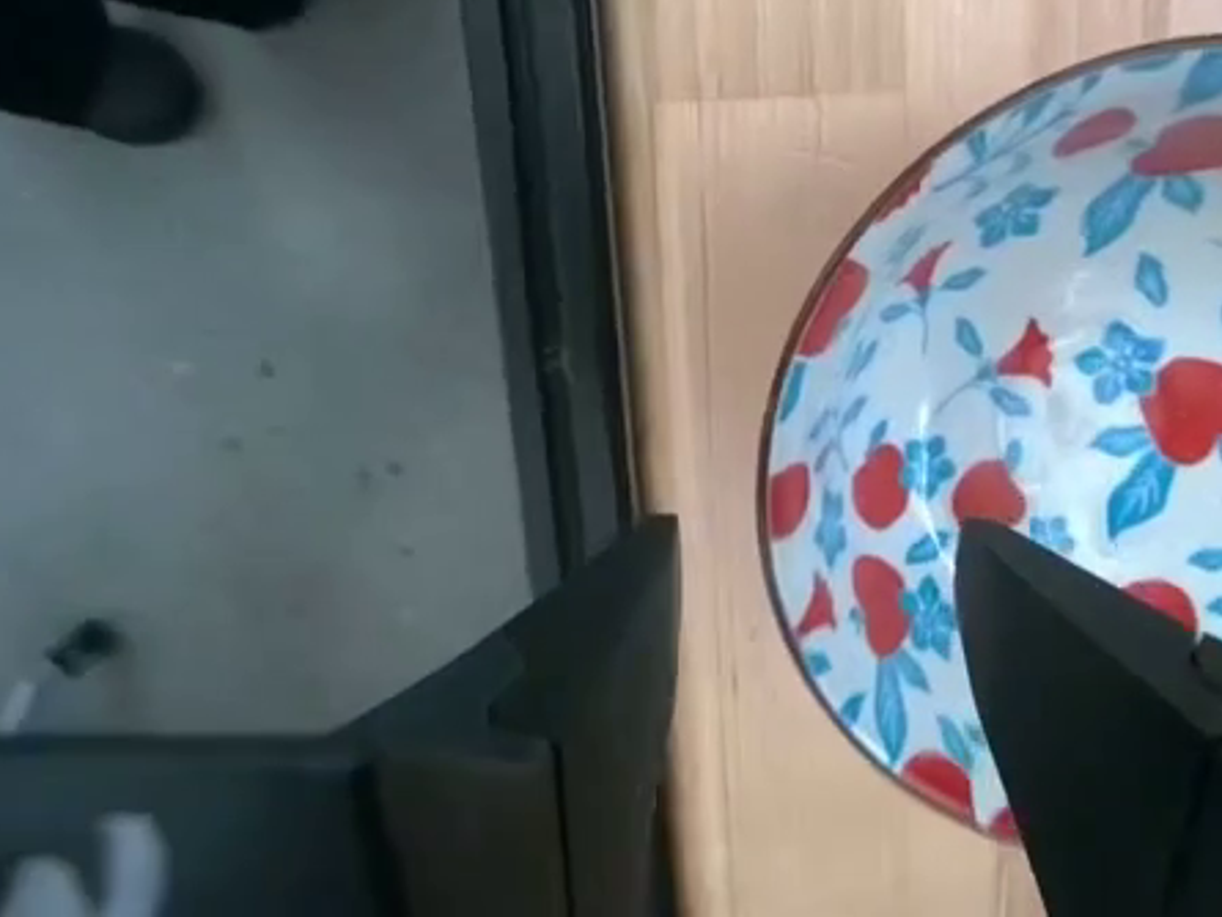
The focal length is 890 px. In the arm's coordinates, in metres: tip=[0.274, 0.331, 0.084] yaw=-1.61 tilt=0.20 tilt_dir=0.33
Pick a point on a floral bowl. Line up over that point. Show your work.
Floral bowl: at (1204, 339)
Going straight down, the gripper lands at: (821, 513)
Gap right in the image ≈ 0.067 m
Gap up in the image ≈ 0.025 m
Image right, in the arm's axes = (cos(yaw), sin(yaw)) = (cos(-1.61), sin(-1.61)) = (-0.039, -0.999)
Image up, in the arm's axes = (-sin(yaw), cos(yaw)) = (0.999, -0.039)
Move = gap right · image right + gap up · image up = 0.067 · (-0.039, -0.999) + 0.025 · (0.999, -0.039) = (0.022, -0.068) m
Target = tip + move = (0.274, 0.331) + (0.022, -0.068) = (0.296, 0.263) m
Distance to move = √(0.022² + (-0.068)²) = 0.071 m
Lined up to begin with (within 0.02 m)? 0.071 ≥ 0.02, so no
